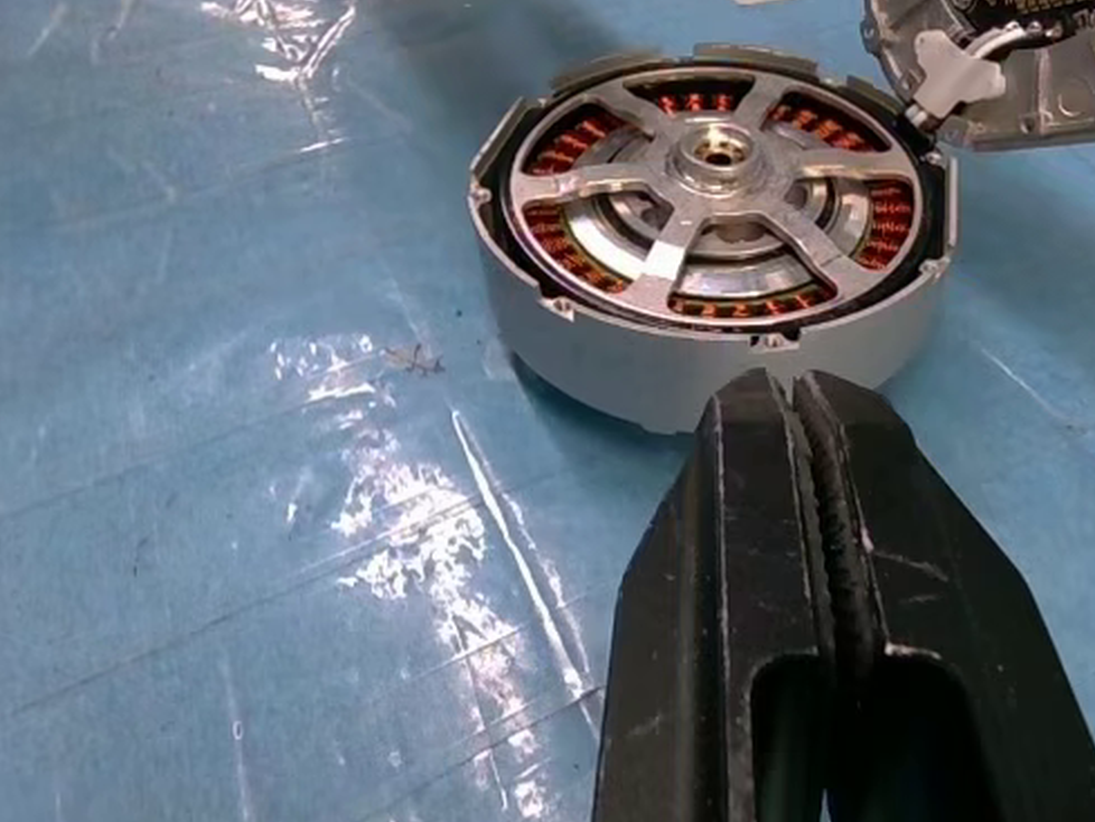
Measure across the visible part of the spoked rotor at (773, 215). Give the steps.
Real size: about 9.1 cm
Edge pixels: (489, 283), (955, 172)
Apparent size = sqrt((955 - 489)^2 + (283 - 172)^2) = 479 px
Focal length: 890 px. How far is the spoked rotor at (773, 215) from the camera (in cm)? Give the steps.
Distance from the camera = focal length * real size / apparent size = 890 * 9.1 / 479 = 16.9 cm
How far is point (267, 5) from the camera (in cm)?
27.6
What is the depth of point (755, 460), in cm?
7.6
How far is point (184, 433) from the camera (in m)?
0.161
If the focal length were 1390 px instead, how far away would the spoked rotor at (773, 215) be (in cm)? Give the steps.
Distance from the camera = focal length * real size / apparent size = 1390 * 9.1 / 479 = 26.4 cm
